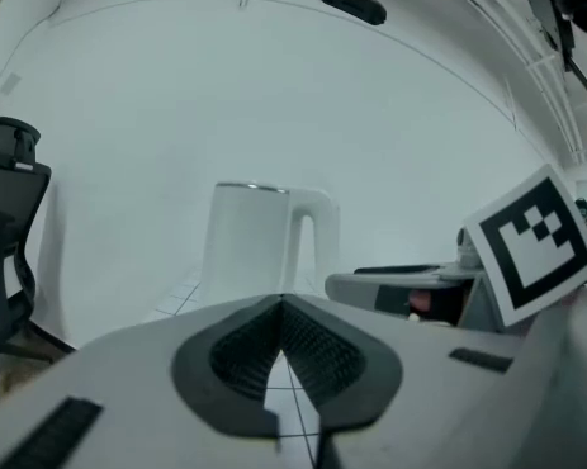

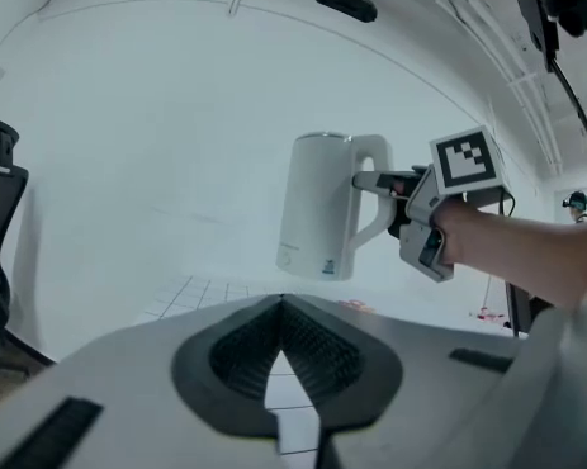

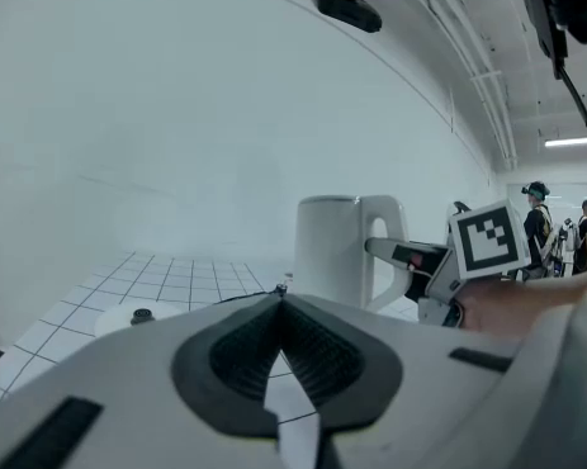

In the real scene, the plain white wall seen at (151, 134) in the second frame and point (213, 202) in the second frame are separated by 35 cm, point to point.
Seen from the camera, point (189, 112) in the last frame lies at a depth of 50 cm.
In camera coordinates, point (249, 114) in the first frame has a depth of 60 cm.
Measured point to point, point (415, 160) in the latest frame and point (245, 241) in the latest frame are 115 cm apart.
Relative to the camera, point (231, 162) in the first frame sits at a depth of 63 cm.
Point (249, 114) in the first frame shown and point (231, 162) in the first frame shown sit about 20 cm from each other.
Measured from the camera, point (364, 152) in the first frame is 71 cm away.
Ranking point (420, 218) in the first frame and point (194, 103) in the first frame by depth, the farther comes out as point (420, 218) in the first frame.
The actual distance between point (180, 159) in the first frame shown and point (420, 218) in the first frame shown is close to 105 cm.
